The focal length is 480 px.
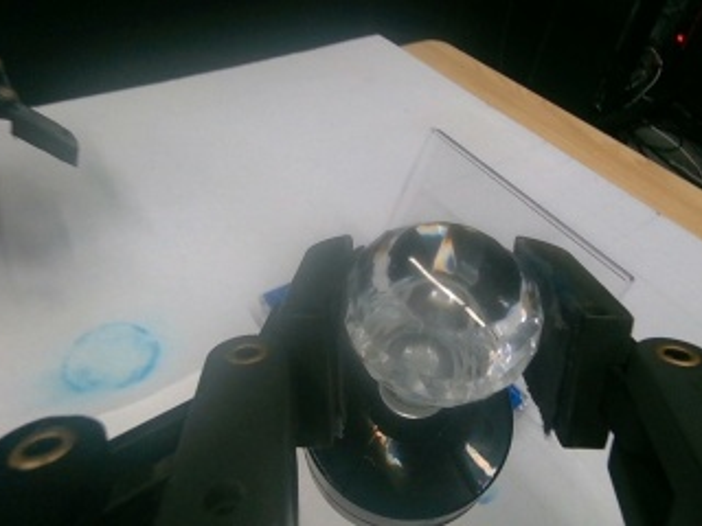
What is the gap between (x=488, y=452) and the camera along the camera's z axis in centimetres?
9.7

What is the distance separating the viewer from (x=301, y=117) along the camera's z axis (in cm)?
45.2

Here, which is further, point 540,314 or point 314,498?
point 314,498

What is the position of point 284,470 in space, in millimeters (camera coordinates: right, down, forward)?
(-7, 23, 53)

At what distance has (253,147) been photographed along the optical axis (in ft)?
1.358

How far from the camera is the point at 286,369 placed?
0.070 meters

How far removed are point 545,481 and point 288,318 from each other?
0.205 meters

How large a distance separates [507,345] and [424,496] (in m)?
0.039

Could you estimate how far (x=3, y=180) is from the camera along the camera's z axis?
0.377m

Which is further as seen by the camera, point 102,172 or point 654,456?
point 102,172

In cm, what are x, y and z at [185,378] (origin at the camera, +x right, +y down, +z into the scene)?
(-8.8, 6.2, 26.4)

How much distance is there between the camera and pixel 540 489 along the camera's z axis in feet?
0.725

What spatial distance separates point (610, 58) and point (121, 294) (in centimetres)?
158.8

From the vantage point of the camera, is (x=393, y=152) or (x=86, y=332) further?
(x=393, y=152)

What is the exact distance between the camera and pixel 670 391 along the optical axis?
5.9 cm

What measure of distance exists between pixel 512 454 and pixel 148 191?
1.016 ft

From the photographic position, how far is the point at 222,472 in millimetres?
52

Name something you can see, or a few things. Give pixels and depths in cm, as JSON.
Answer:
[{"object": "stamp", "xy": [442, 301], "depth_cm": 7.9}]
